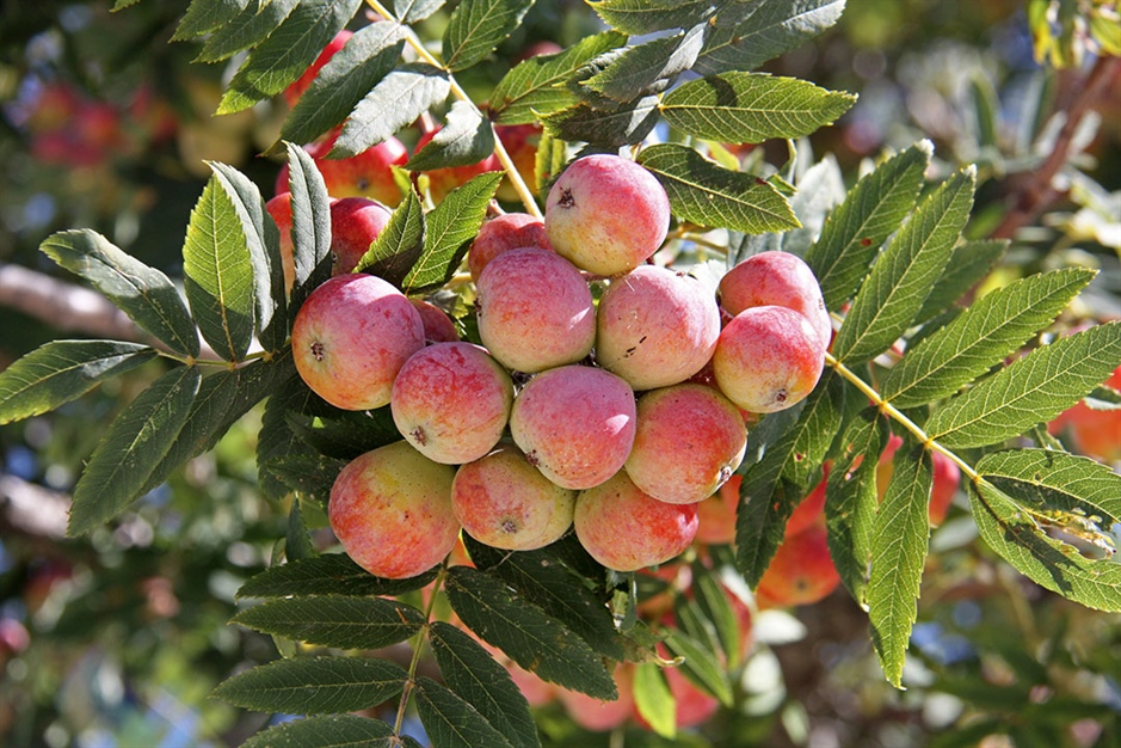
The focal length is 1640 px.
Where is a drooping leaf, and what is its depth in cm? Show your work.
Position in the image: (980, 337)
Opposite edges: (885, 399), (1090, 270)
Span in the image = sqrt((1090 - 885)**2 + (399 - 270)**2) = 242 px
Physical span ~ 5.1 cm
Depth = focal length * physical span / span in the image = 1640 * 5.1 / 242 = 34.6 cm
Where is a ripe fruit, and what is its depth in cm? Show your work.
Position in the image: (394, 512)
Opposite edges: (368, 452), (420, 572)
Span in the image = sqrt((420 - 368)**2 + (572 - 452)**2) = 131 px
Physical span ~ 2.6 cm
Depth = focal length * physical span / span in the image = 1640 * 2.6 / 131 = 32.5 cm
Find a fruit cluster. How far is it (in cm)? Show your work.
Position in the image: (555, 379)
Opposite edges: (331, 403), (827, 317)
Span in the image = sqrt((827 - 331)**2 + (403 - 317)**2) = 503 px
Physical span ~ 9.7 cm
Depth = focal length * physical span / span in the image = 1640 * 9.7 / 503 = 31.6 cm
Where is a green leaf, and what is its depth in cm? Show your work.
Position in the image: (900, 559)
Opposite edges: (888, 679), (912, 447)
Span in the image = sqrt((912 - 888)**2 + (679 - 447)**2) = 233 px
Physical span ~ 4.7 cm
Depth = focal length * physical span / span in the image = 1640 * 4.7 / 233 = 33.1 cm
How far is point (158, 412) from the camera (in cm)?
31.4
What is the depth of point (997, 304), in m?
0.34
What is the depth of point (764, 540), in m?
0.35
